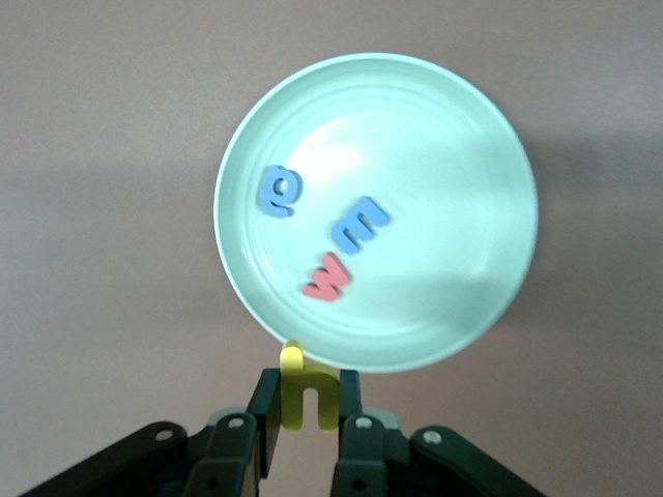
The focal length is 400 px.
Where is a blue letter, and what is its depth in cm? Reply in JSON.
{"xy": [365, 211], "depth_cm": 26.6}
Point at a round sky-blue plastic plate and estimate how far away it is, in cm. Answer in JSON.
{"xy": [387, 128], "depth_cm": 25.3}
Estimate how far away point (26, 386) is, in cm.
36.2
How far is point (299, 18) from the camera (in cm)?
25.0
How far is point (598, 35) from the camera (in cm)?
22.7
